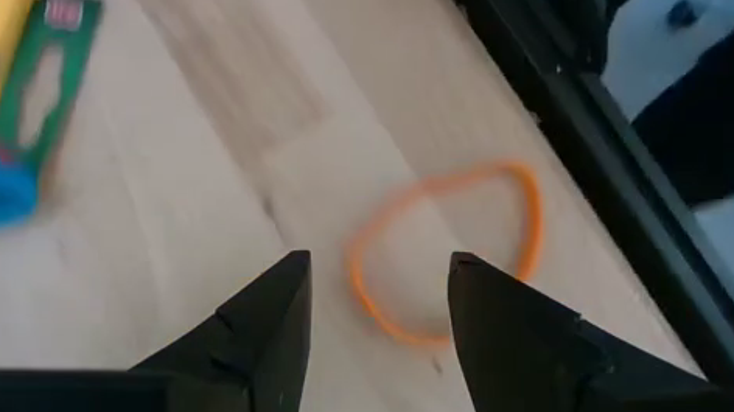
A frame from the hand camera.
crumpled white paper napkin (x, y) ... crumpled white paper napkin not visible
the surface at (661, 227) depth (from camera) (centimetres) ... 18.0
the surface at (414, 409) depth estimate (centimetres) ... 15.2
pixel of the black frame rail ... (607, 134)
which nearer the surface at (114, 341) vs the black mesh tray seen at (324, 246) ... not found
